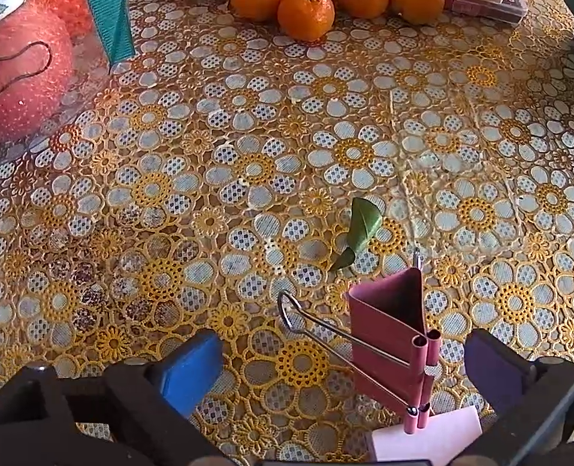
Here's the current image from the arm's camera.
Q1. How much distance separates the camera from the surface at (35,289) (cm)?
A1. ~18.1 cm

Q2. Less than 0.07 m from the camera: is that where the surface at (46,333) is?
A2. no

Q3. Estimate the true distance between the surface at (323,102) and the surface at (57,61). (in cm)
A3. ~14.3 cm

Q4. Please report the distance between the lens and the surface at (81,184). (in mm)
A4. ~206 mm

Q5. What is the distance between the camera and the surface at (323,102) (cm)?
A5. ~23.2 cm

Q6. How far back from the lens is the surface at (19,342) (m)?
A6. ~0.169 m

